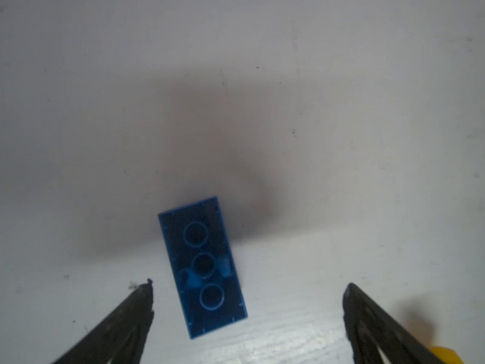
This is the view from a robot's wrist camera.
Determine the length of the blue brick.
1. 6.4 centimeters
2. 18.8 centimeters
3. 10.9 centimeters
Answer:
1
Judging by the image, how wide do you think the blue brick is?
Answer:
3.1 centimeters
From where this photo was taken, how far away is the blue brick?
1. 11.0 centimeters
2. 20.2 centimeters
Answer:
1
